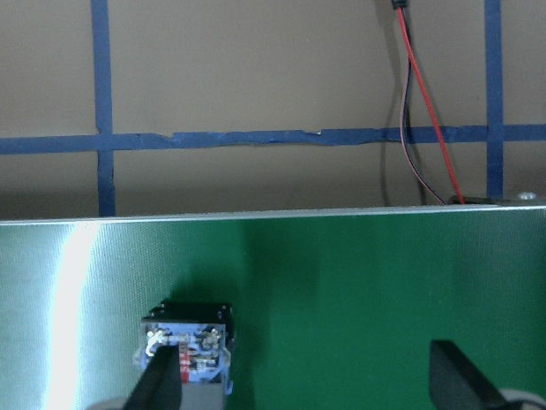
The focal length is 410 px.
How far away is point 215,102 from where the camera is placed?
0.248 m

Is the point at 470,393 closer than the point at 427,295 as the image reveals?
Yes

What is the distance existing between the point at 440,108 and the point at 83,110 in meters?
0.216

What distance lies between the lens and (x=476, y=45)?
9.68 inches

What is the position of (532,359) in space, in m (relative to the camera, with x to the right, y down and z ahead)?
(0.118, 0.070, 0.186)

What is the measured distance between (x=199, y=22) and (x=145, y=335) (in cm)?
17.9

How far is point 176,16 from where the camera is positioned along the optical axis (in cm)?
24.5

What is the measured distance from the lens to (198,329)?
169mm

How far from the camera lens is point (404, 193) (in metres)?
0.251

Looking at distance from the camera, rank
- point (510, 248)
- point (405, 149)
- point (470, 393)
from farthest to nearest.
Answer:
point (405, 149), point (510, 248), point (470, 393)

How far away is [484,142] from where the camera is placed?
0.250m

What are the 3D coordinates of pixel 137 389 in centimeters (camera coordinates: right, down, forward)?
(-3.8, 5.2, 11.6)

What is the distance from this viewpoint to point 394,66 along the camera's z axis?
24.7 cm

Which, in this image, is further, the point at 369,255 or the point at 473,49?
the point at 473,49

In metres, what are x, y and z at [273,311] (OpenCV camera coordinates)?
(0.000, 0.048, 0.185)

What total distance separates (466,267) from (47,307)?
19.0 cm

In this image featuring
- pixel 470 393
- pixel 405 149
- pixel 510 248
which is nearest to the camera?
pixel 470 393

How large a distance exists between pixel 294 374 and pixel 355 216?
77mm

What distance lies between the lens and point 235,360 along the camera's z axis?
0.186m

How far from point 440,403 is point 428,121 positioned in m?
0.166

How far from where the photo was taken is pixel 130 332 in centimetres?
18.6

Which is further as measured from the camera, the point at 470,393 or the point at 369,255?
the point at 369,255

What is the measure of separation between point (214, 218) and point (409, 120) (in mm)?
140
